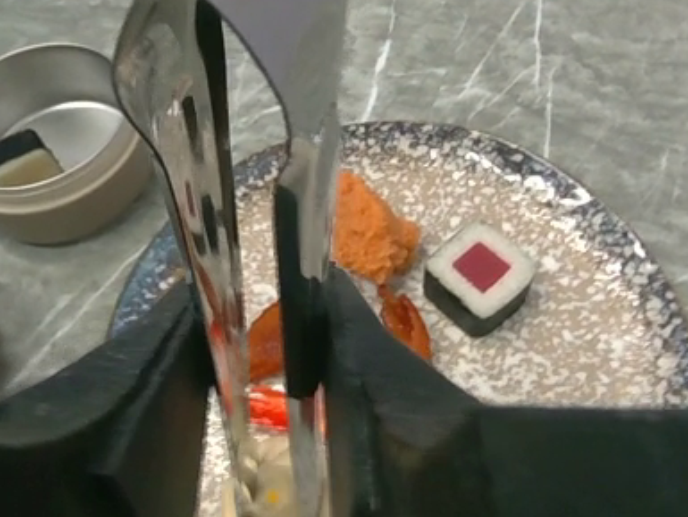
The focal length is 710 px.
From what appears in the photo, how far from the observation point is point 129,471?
72mm

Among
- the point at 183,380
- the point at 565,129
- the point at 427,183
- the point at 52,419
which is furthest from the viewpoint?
the point at 565,129

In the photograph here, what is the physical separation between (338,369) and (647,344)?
0.282m

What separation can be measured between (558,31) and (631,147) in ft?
0.337

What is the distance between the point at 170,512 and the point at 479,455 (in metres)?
0.073

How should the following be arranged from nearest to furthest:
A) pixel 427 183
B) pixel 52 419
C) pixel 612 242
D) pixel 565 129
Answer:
1. pixel 52 419
2. pixel 612 242
3. pixel 427 183
4. pixel 565 129

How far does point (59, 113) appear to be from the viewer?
432 mm

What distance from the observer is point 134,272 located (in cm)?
35.9

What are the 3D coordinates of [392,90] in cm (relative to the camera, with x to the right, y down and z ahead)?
(3.0, -10.7, 44.4)

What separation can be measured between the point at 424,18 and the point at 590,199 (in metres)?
0.184

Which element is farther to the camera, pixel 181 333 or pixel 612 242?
pixel 612 242

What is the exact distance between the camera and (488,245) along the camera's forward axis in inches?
13.61

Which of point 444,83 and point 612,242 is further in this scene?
point 444,83

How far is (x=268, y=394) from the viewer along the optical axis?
1.074ft

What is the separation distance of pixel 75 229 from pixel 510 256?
0.756ft

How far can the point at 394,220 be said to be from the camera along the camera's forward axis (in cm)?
35.4

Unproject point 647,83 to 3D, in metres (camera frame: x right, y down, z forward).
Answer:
(0.187, -0.108, 0.438)

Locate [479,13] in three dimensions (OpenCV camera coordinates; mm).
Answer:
(93, -168, 477)

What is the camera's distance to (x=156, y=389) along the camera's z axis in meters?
0.085

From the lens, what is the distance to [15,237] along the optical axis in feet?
1.262

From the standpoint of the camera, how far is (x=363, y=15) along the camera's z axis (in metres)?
0.480

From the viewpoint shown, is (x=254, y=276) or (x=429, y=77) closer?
(x=254, y=276)

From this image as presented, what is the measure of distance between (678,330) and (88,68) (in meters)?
0.348
